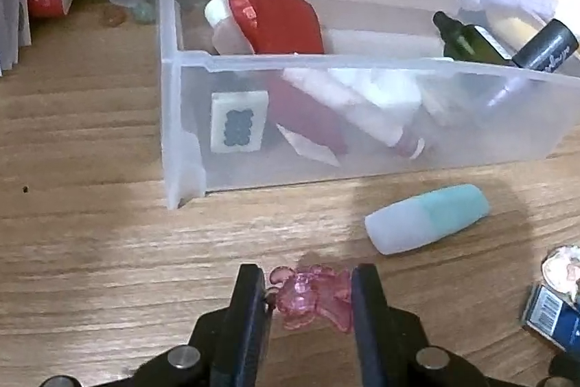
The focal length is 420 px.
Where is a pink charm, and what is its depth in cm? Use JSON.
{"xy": [313, 300], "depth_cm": 12.7}
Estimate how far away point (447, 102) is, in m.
0.19
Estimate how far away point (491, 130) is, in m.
0.22
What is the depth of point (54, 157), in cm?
18.3
